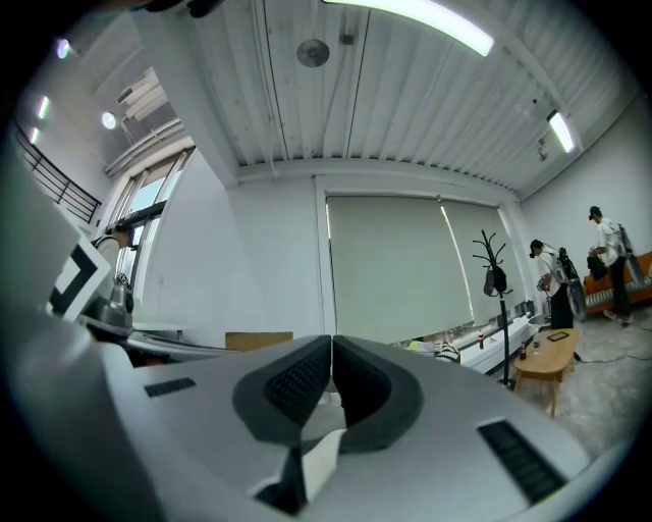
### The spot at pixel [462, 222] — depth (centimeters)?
188.5 centimeters

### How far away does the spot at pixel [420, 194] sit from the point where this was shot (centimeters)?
191.7 centimeters

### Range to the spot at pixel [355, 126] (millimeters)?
1351 millimeters

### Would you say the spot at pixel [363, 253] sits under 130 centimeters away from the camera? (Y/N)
N

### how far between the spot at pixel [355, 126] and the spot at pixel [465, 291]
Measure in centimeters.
237.0 centimeters

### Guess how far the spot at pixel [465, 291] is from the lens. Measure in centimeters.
158.9 centimeters

